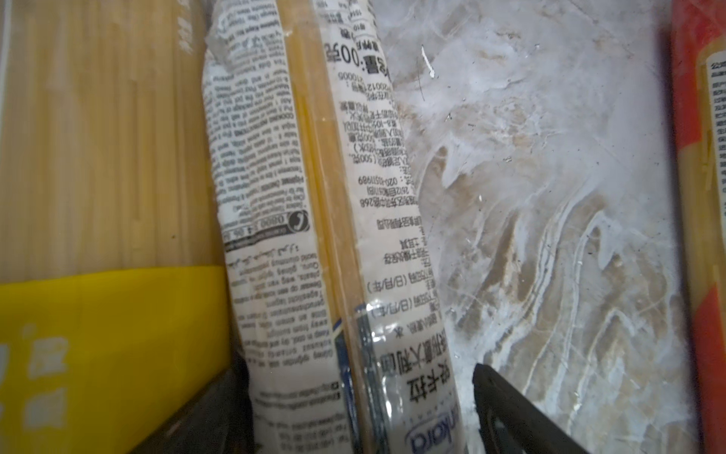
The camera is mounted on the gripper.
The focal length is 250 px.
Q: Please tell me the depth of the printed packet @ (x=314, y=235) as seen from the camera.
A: about 8.5 cm
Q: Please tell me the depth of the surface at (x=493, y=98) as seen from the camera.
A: about 14.4 cm
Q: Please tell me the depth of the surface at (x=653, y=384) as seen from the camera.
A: about 12.8 cm
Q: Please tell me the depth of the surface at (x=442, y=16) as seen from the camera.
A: about 14.8 cm
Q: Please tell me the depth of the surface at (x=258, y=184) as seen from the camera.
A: about 8.5 cm
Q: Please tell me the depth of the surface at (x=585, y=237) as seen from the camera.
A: about 13.7 cm
